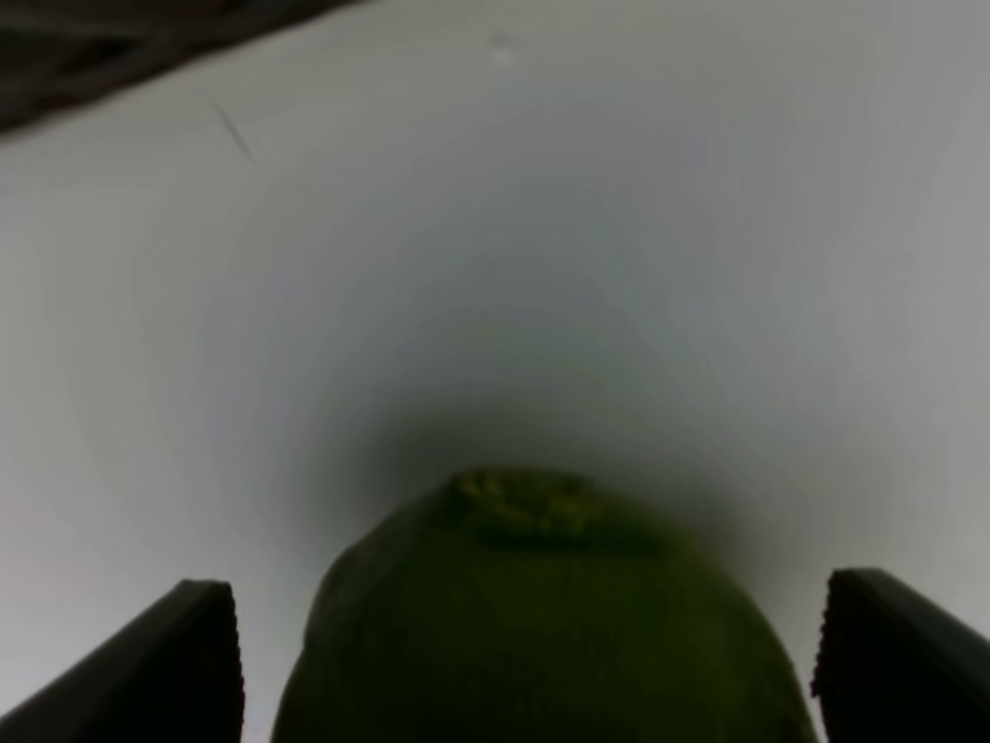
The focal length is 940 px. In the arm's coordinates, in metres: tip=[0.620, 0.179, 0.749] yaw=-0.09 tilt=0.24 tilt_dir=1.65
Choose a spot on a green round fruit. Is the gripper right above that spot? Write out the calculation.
Green round fruit: pixel (534, 621)
Spot straight below the gripper: (529, 607)
Gap right in the image ≈ 0.001 m
Gap up in the image ≈ 0.007 m
Image right, in the arm's axes = (cos(yaw), sin(yaw)) = (cos(-0.09), sin(-0.09)) = (0.996, -0.090)
Image up, in the arm's axes = (-sin(yaw), cos(yaw)) = (0.090, 0.996)
Move = gap right · image right + gap up · image up = 0.001 · (0.996, -0.090) + 0.007 · (0.090, 0.996) = (0.002, 0.007) m
Target = tip + move = (0.620, 0.179) + (0.002, 0.007) = (0.622, 0.186) m
Distance to move = √(0.002² + 0.007²) = 0.007 m
Lined up (within 0.02 m)? 0.007 < 0.02, so yes
